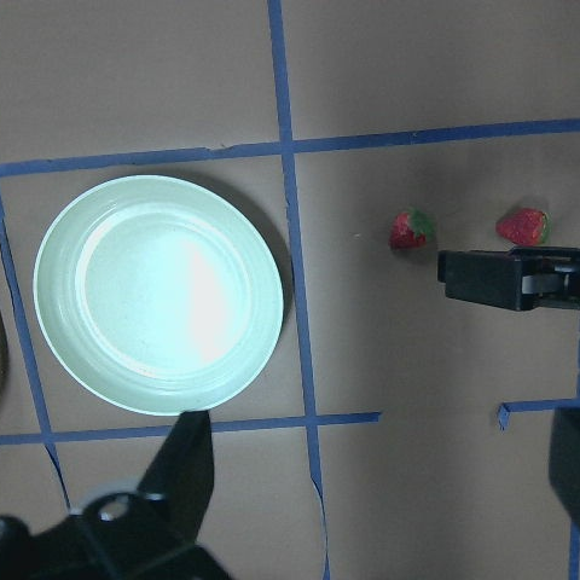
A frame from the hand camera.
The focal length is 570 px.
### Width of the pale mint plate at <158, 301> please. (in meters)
0.196m

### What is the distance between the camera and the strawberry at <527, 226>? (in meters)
0.429m

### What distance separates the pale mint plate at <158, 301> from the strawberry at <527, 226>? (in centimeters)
29.9cm

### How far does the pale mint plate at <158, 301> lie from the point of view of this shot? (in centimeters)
46.5cm

